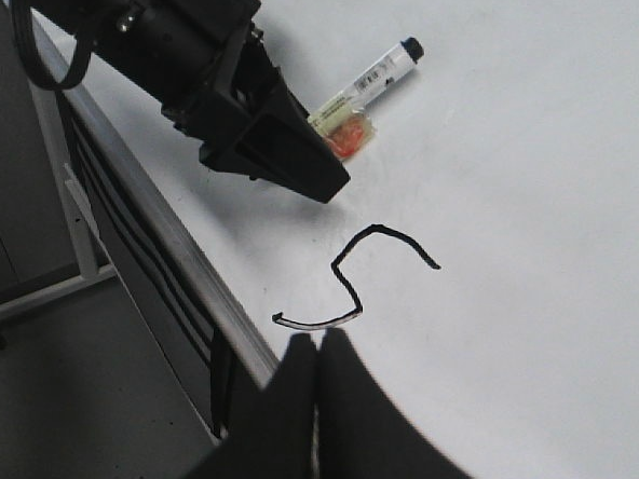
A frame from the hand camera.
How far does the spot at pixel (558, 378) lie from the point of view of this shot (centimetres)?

I'd say 24.9 cm.

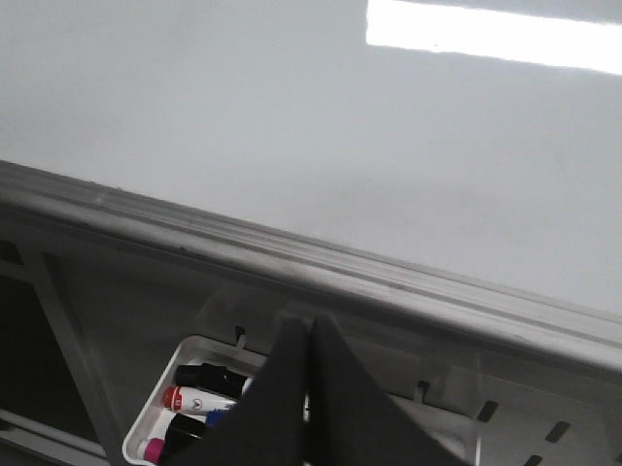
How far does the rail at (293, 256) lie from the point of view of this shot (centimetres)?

I'd say 21.1 cm.

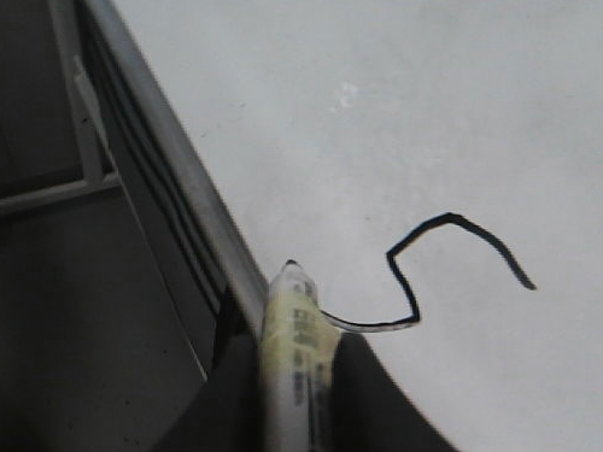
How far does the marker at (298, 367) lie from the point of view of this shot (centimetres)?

I'd say 10.3 cm.

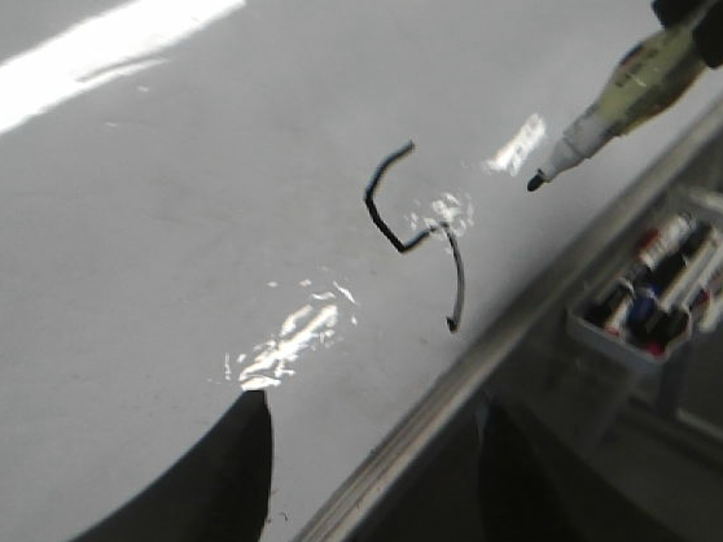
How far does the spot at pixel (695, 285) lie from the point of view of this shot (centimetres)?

I'd say 53.4 cm.

